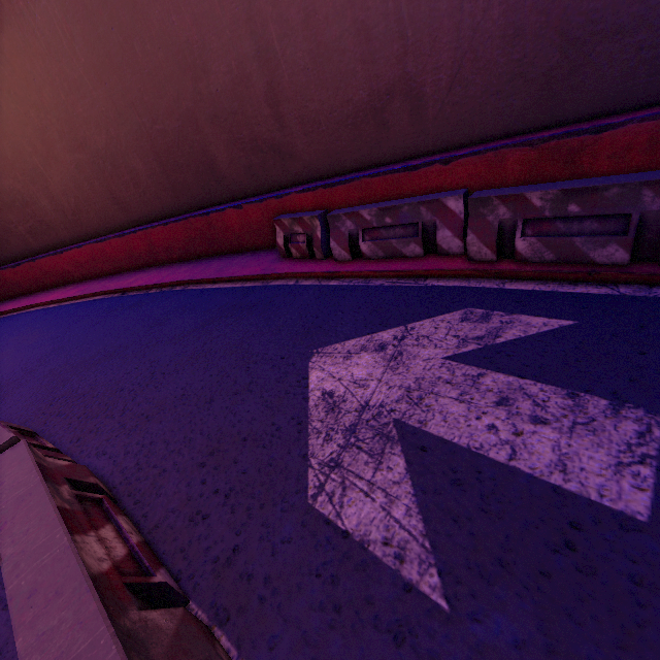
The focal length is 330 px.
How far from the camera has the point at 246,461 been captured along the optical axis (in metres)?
3.09

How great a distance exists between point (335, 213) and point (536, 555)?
556 cm

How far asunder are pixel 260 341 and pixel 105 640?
12.4 ft

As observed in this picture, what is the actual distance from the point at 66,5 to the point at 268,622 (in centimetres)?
1272

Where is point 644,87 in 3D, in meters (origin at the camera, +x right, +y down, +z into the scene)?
(4.05, -3.13, 4.25)

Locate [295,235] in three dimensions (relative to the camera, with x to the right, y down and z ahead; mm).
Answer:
(-756, -2064, 7219)

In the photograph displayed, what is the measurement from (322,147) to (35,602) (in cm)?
787

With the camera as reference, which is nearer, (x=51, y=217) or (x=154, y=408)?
(x=154, y=408)

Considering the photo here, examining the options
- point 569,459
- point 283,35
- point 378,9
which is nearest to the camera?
point 569,459

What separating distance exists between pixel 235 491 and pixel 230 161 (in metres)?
8.29

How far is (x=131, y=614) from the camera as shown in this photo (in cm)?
167

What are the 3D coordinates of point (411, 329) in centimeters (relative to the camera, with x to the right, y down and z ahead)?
(102, -1, 412)

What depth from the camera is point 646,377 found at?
2.65 m

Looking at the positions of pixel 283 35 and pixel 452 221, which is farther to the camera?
pixel 283 35

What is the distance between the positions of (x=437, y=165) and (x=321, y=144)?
284cm

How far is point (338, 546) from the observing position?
2242 mm

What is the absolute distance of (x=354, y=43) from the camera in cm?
582

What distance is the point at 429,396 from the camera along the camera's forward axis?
3.13 meters

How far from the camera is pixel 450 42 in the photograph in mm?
5137

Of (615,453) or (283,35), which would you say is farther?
(283,35)

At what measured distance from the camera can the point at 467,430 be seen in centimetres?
271

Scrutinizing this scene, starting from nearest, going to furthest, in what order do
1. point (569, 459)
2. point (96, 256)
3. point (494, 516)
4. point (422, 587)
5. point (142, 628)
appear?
1. point (142, 628)
2. point (422, 587)
3. point (494, 516)
4. point (569, 459)
5. point (96, 256)

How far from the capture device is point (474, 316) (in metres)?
3.99
